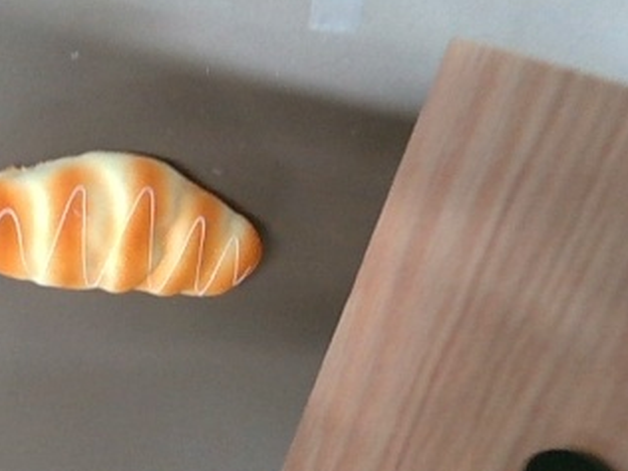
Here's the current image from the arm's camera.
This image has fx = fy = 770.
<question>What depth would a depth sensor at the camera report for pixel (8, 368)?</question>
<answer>It's 36.1 cm away.</answer>
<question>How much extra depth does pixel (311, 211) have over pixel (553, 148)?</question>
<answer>About 23.4 cm.</answer>
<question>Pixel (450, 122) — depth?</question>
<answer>The depth is 18.9 cm.</answer>
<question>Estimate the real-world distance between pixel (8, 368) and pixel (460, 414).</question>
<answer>Around 26.8 cm.</answer>
